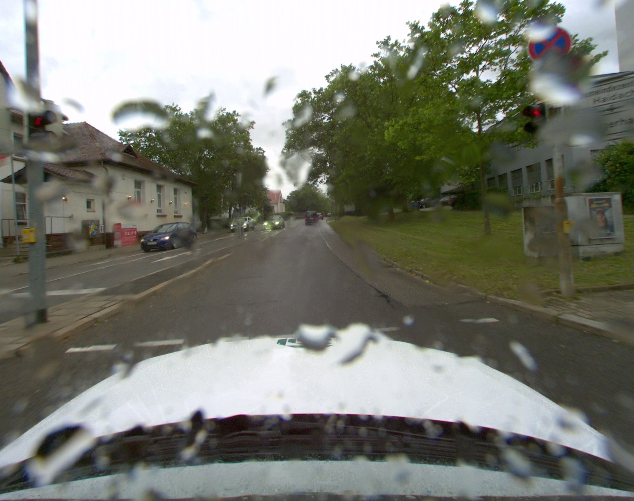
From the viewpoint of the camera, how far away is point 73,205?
17.3m

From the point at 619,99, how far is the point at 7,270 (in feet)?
59.3

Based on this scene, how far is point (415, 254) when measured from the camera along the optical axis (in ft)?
33.5

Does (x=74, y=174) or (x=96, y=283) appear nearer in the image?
(x=96, y=283)

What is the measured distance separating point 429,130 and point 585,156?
17.3m

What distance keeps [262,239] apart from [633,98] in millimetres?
17158

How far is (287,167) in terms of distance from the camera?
28924mm

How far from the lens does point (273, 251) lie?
13.7 m

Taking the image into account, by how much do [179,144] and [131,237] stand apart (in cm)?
1599

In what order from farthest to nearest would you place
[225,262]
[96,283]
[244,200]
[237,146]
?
[244,200] → [237,146] → [225,262] → [96,283]

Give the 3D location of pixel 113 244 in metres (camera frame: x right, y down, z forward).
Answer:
(-12.62, -0.36, 19.97)

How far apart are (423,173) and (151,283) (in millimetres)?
22802

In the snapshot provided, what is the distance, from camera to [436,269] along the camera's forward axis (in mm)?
7996

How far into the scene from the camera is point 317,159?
27583 millimetres

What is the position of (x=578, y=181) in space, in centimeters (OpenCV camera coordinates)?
(1519, -403, 1993)

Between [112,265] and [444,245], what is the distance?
11853mm

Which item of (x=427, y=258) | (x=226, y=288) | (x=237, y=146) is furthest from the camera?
(x=237, y=146)

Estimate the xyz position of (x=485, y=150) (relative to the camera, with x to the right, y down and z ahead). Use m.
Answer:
(5.60, -3.31, 11.13)

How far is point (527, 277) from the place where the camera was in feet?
20.7

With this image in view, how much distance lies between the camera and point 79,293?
6986 millimetres

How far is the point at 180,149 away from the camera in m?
32.5

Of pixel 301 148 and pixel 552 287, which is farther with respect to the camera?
pixel 301 148

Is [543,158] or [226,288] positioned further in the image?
[543,158]
